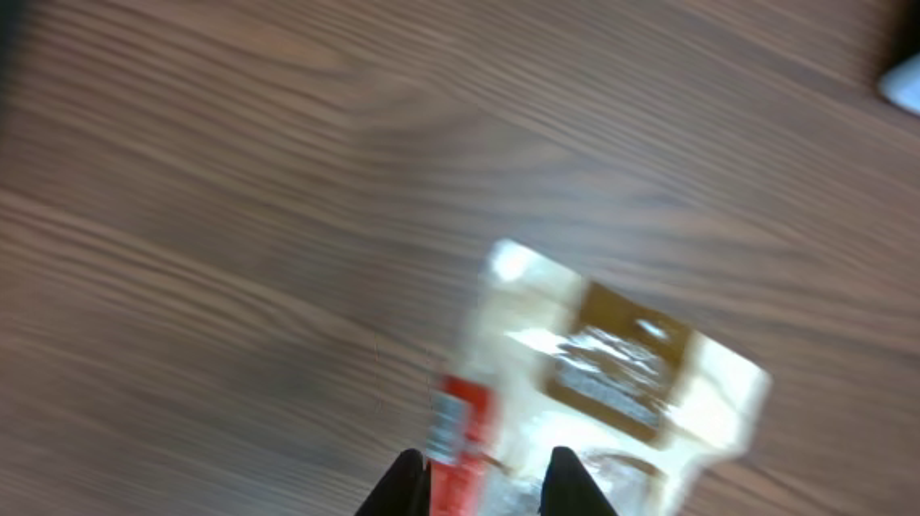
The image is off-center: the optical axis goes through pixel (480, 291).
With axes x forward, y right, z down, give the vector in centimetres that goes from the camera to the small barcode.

(26.5, -1.4, 5.8)

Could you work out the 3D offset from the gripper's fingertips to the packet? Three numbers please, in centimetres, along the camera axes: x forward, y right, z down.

(16.5, 5.3, 0.7)

